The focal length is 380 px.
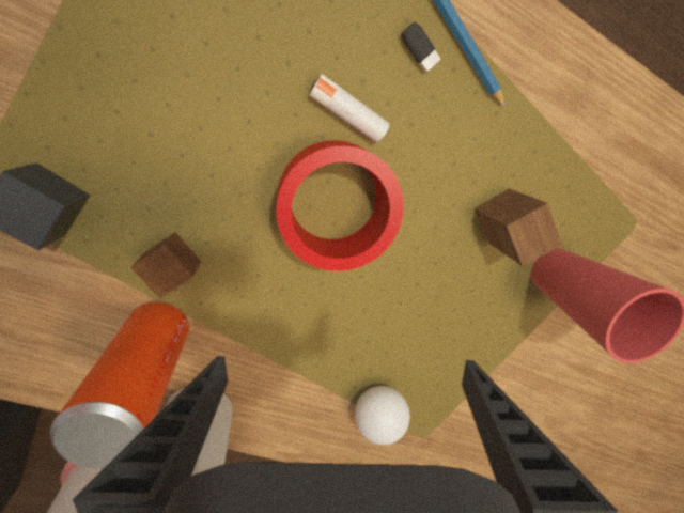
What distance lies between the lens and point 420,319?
15.54 inches

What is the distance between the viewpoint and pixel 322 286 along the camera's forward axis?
1.196 feet

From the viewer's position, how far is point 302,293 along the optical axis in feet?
1.195

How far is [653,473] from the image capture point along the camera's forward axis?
1.823 ft

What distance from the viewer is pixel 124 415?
230mm

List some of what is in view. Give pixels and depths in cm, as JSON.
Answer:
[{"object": "pencil", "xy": [469, 48], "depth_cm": 29.5}, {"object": "plug", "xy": [420, 46], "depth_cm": 28.7}, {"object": "battery", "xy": [348, 108], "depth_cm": 29.1}, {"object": "block", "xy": [518, 226], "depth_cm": 30.6}, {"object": "can", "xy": [122, 387], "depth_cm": 24.3}, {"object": "cube", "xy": [167, 265], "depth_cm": 30.1}]

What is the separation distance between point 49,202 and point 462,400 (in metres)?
0.440

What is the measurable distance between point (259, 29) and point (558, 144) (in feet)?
0.897

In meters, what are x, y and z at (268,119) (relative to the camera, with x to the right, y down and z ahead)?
(-0.058, -0.109, 0.303)

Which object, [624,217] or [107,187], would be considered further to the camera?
[624,217]

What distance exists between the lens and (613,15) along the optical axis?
1020mm

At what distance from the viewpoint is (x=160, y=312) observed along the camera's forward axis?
1.073 ft

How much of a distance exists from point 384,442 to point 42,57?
426 mm

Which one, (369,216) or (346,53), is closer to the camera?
(346,53)

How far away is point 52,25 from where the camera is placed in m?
0.261

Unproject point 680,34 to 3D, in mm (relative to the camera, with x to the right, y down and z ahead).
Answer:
(945, -620, 1064)

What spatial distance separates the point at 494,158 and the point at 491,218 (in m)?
0.057

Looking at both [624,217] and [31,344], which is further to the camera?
[624,217]
